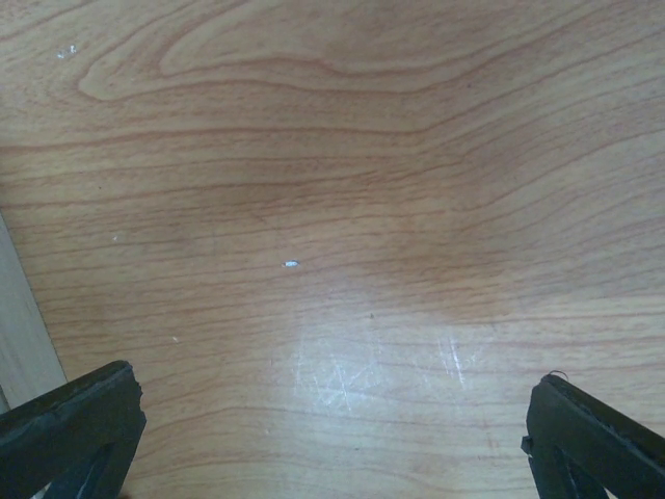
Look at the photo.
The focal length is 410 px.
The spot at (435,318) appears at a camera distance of 125 mm.
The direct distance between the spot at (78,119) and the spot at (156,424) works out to 106 mm.
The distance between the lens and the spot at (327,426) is 139 mm.
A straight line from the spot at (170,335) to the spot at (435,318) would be 87 mm long.
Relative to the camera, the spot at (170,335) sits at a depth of 136 mm.
